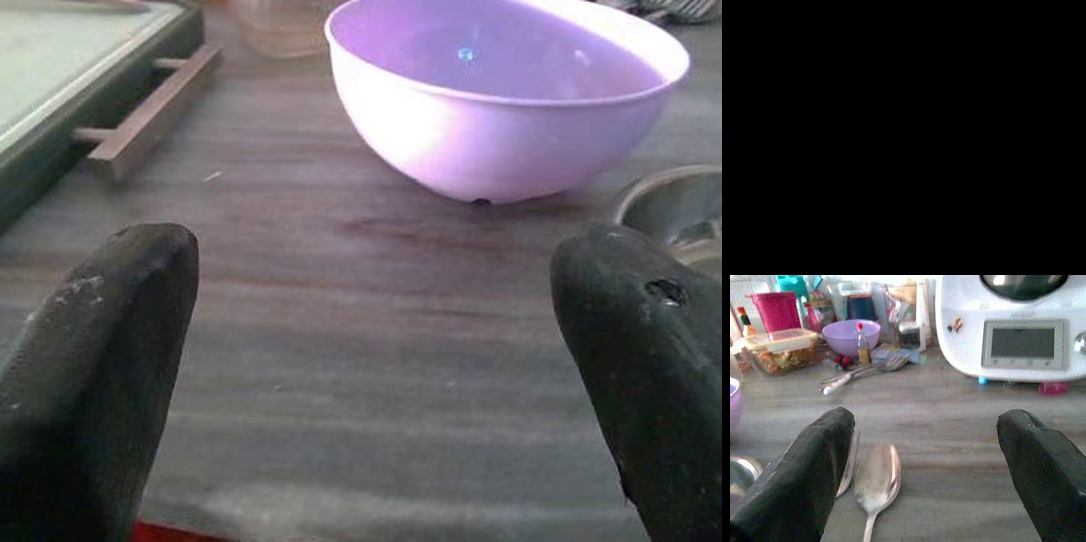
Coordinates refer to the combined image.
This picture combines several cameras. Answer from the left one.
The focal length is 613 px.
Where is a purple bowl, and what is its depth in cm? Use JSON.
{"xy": [508, 87], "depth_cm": 28.7}
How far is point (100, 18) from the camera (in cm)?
37.8
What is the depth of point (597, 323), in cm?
8.4
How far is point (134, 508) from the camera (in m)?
0.073
